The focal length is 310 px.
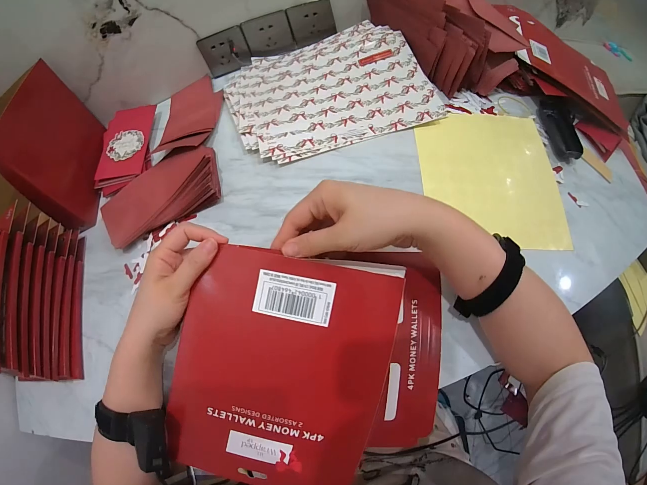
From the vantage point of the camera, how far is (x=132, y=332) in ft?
0.783

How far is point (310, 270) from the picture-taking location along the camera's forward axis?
27.6cm

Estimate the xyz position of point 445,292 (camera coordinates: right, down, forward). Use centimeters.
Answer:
(13.0, 5.1, 30.3)

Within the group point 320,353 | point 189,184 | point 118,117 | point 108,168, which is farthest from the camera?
point 118,117

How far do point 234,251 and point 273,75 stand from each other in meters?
0.344

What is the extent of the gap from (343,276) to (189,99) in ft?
1.485

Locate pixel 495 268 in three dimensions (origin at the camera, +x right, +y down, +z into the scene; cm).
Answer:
(14.4, 2.1, 22.5)

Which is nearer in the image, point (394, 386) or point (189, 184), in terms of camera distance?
point (394, 386)

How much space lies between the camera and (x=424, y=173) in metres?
0.365

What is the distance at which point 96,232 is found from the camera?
39.6 cm

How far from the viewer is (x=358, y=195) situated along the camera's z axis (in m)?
0.244

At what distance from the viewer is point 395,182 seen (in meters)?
0.363

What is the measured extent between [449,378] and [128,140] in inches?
22.61

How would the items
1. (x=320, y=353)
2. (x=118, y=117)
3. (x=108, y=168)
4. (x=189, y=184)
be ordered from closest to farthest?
(x=320, y=353) < (x=189, y=184) < (x=108, y=168) < (x=118, y=117)

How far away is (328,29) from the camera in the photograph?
489mm

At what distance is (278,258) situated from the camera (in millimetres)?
278

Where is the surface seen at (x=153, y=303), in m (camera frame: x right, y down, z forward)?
(-0.153, 0.057, 0.247)

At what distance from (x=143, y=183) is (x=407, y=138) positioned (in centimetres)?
38.0

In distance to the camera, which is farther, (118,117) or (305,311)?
(118,117)

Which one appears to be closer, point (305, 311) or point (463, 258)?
point (463, 258)

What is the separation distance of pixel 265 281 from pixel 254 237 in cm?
10.1

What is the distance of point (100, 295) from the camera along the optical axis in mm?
352

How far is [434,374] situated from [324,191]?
0.675 ft
